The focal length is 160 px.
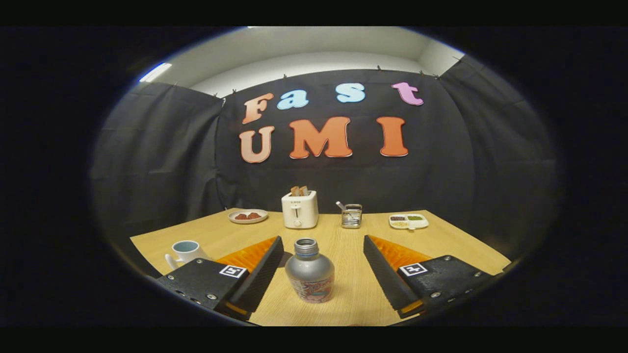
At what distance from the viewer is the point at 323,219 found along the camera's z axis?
2.459 ft

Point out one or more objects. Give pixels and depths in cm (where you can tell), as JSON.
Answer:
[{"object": "plate", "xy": [247, 216], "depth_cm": 76.5}, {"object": "wire caddy", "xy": [351, 216]}, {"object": "divided dish", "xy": [409, 221], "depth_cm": 54.3}, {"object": "white toaster", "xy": [299, 209], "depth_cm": 62.3}, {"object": "bottle", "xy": [310, 270], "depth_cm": 18.1}]

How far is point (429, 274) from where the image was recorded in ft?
0.197

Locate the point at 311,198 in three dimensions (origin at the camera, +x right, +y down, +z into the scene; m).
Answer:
(-0.032, 0.072, 0.654)

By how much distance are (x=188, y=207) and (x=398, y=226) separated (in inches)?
48.23

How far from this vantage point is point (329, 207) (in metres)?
0.937

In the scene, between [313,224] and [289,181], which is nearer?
[313,224]

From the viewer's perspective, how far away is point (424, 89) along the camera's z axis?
67.6cm

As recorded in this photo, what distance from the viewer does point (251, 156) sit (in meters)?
1.017

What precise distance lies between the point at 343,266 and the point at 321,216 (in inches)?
18.19

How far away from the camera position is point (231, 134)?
1.031m

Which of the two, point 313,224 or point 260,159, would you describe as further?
point 260,159

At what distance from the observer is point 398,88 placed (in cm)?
72.2

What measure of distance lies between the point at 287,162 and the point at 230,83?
1.114 metres

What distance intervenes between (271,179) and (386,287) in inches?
39.37

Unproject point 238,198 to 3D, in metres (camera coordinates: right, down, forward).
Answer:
(-0.610, 0.133, 1.105)

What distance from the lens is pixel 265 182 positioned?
101.9 centimetres
